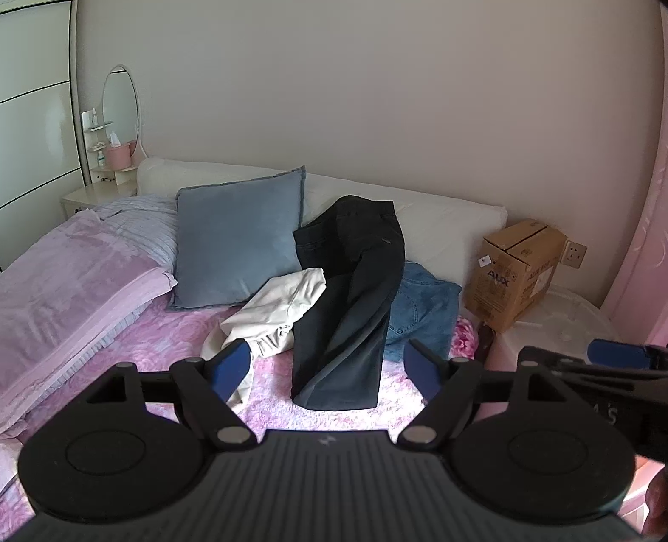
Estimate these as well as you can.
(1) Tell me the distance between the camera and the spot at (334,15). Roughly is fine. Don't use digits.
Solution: seventy-five centimetres
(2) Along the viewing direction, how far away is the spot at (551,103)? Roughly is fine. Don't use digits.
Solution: sixty-five centimetres
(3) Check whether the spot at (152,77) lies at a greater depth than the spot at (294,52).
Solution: yes
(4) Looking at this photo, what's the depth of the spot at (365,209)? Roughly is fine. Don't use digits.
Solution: eighty-one centimetres
